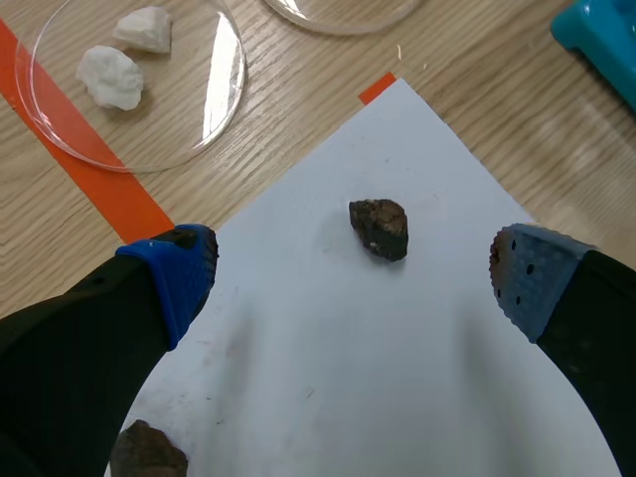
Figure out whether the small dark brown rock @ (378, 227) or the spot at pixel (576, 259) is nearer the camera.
the spot at pixel (576, 259)
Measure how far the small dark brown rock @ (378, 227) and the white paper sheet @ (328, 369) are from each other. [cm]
about 6.1 centimeters
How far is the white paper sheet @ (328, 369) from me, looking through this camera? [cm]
about 15.7 centimeters
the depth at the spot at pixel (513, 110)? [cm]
about 17.6 centimeters
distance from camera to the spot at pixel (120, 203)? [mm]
about 161 millimeters
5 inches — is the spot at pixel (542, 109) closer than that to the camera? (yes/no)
no
